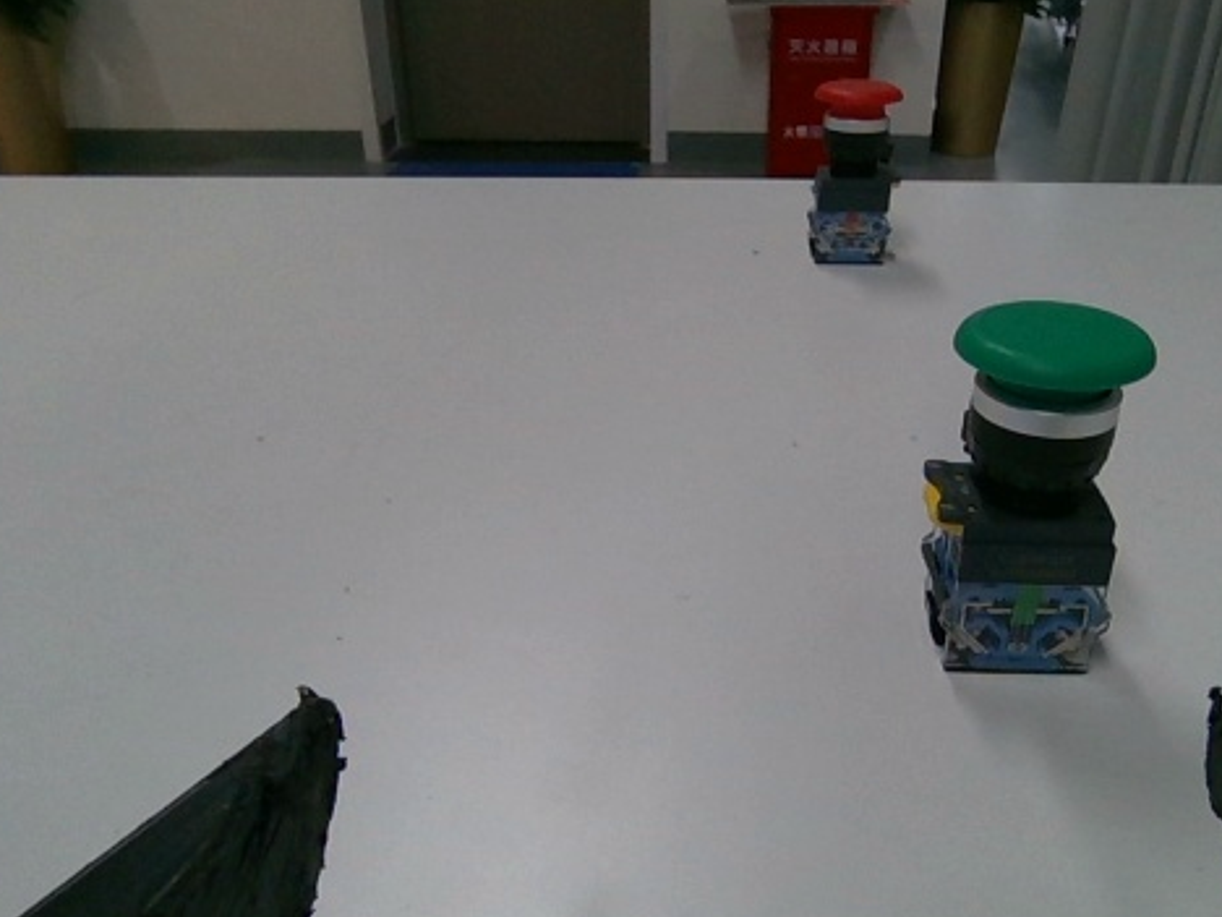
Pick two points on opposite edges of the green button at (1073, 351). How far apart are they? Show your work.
True span: about 3.7 cm
Edge pixels: (956, 351), (1155, 351)
Apparent span = 1155 - 956 = 199 px
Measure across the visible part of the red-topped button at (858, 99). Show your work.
True span: about 3.5 cm
Edge pixels: (818, 99), (899, 99)
Apparent span = 899 - 818 = 81 px
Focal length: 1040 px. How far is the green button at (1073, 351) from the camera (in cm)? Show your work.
Distance = focal length * true span / apparent span = 1040 * 3.7 / 199 = 19.3 cm
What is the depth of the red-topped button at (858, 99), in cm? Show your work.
Distance = focal length * true span / apparent span = 1040 * 3.5 / 81 = 44.9 cm
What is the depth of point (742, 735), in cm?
22.6
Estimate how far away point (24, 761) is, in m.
0.220
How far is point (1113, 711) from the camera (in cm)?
23.2
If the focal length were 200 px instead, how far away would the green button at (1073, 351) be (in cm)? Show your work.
Distance = focal length * true span / apparent span = 200 * 3.7 / 199 = 3.7 cm
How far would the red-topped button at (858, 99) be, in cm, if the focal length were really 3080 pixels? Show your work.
Distance = focal length * true span / apparent span = 3080 * 3.5 / 81 = 133.1 cm
